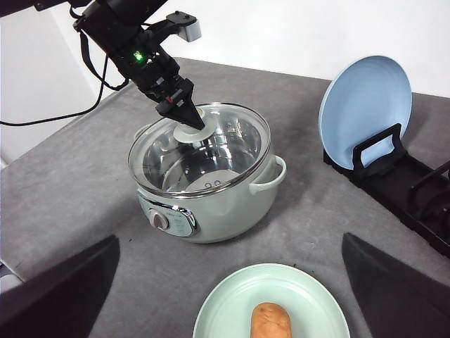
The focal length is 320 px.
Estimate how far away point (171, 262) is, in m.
0.539
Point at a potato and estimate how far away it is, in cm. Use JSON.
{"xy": [271, 320], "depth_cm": 39.6}
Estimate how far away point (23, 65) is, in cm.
132.2
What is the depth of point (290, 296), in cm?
45.7
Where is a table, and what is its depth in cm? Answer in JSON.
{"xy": [92, 183], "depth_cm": 72.1}
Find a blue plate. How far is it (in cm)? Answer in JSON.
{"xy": [365, 108], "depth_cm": 58.3}
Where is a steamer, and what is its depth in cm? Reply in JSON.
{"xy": [211, 204], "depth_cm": 46.2}
